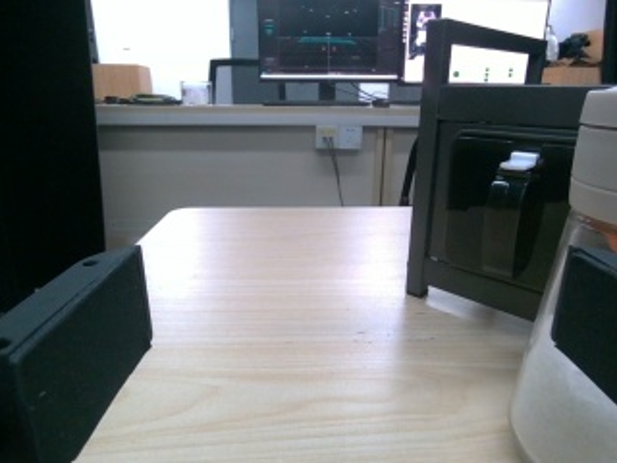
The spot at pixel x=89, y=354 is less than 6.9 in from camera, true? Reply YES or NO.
YES.
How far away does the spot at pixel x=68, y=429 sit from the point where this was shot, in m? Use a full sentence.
Along the camera's viewing axis, the spot at pixel x=68, y=429 is 0.065 m out.
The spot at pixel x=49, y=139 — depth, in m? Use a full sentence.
In camera coordinates, the spot at pixel x=49, y=139 has a depth of 1.242 m.
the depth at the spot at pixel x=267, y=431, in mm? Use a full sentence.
In camera coordinates, the spot at pixel x=267, y=431 has a depth of 190 mm.
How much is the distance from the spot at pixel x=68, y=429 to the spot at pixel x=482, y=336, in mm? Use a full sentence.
The Euclidean distance from the spot at pixel x=68, y=429 to the spot at pixel x=482, y=336 measures 257 mm.
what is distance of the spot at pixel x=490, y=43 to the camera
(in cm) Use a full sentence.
The estimated depth of the spot at pixel x=490, y=43 from the camera is 31.0 cm.
